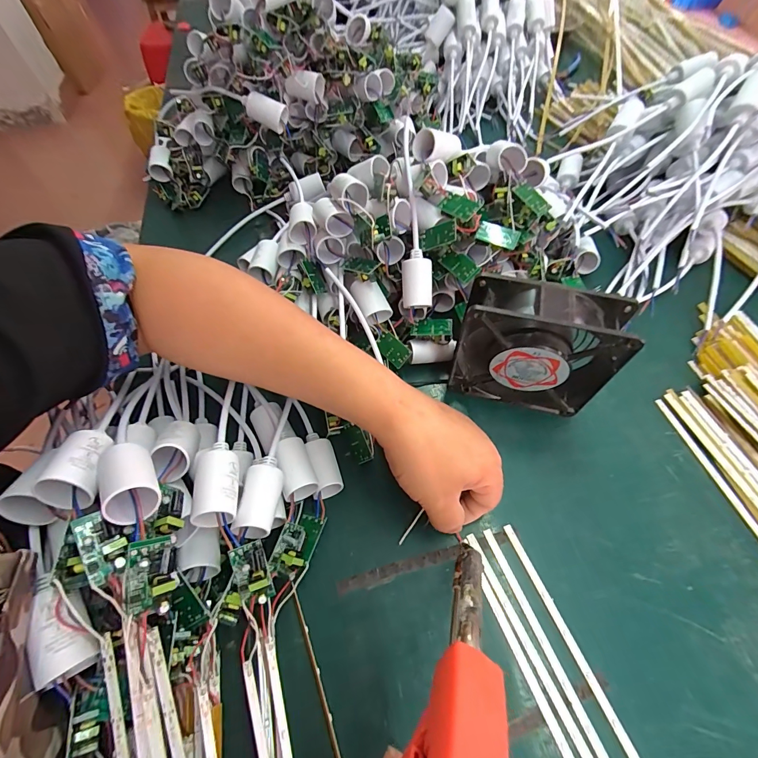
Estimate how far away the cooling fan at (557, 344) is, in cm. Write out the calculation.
Endpoints: (465, 310), (641, 349)
Physical span: about 15.1 cm
Span in the image = sqrt((641 - 465)^2 + (349 - 310)^2) = 180 px
Focal length: about 370 px
Depth = focal length * physical span / span in the image = 370 * 15.1 / 180 = 31.0 cm
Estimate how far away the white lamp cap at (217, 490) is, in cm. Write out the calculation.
Endpoints: (220, 442), (211, 528)
Physical span: about 5.7 cm
Span in the image = sqrt((220 - 211)^2 + (528 - 442)^2) = 86 px
Depth = focal length * physical span / span in the image = 370 * 5.7 / 86 = 24.5 cm
